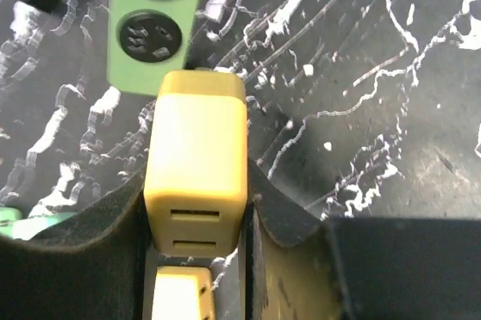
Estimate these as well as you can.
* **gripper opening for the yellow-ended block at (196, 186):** 26 millimetres
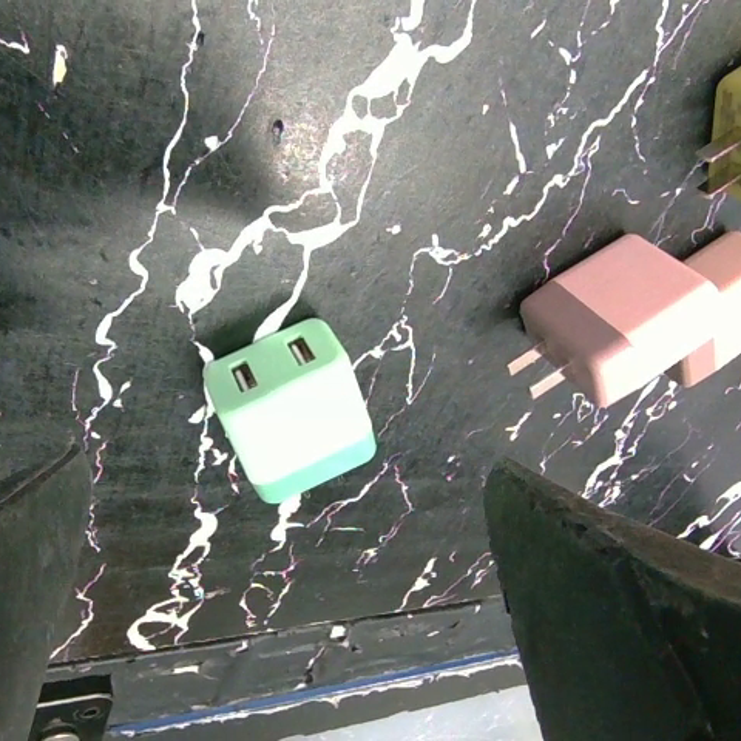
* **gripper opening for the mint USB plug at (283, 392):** 40 millimetres
